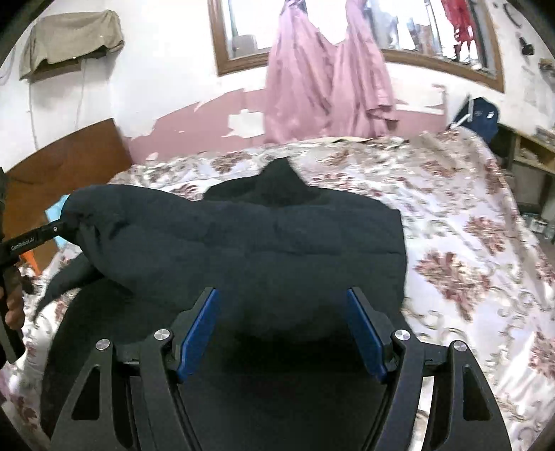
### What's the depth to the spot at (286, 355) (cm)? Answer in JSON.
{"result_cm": 15.2}

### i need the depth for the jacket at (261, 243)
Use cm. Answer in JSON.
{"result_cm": 24.4}

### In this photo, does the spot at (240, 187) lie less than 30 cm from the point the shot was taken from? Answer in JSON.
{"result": false}

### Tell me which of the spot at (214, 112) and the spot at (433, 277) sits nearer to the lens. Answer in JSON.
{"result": "spot at (433, 277)"}

